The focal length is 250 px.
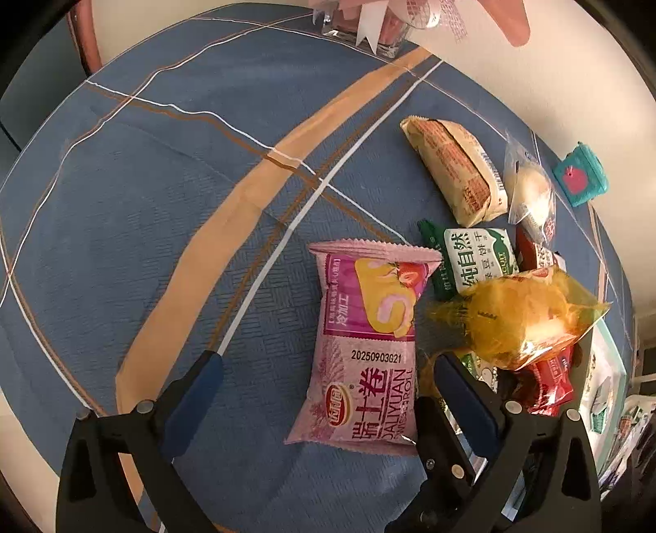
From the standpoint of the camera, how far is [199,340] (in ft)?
0.370

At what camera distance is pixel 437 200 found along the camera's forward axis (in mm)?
163

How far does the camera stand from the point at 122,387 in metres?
0.096

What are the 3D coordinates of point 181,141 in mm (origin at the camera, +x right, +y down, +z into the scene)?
(-103, -99, 136)

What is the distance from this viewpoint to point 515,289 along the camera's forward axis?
0.314 feet

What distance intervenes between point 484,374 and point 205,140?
0.233 metres

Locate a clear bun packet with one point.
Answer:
[533, 193]

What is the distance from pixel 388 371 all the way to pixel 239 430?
0.263ft

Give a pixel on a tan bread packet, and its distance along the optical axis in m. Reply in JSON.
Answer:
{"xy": [455, 168], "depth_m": 0.140}

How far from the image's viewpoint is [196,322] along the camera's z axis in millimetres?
114

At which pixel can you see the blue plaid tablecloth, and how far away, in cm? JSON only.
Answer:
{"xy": [164, 205], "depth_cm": 12.4}

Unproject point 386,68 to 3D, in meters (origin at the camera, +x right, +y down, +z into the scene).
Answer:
(0.068, -0.243, 0.204)

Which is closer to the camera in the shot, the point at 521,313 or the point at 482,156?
the point at 521,313

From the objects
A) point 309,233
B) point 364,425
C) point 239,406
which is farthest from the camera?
point 309,233

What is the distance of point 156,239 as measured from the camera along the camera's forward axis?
0.390 feet

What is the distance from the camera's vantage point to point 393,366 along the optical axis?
3.57 inches

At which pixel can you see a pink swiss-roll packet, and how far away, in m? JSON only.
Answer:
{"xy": [365, 349], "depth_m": 0.092}

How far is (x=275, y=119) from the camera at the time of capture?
0.504ft

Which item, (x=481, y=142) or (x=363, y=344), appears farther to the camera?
(x=481, y=142)

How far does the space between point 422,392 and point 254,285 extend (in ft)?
0.358

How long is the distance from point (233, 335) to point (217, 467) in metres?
0.075
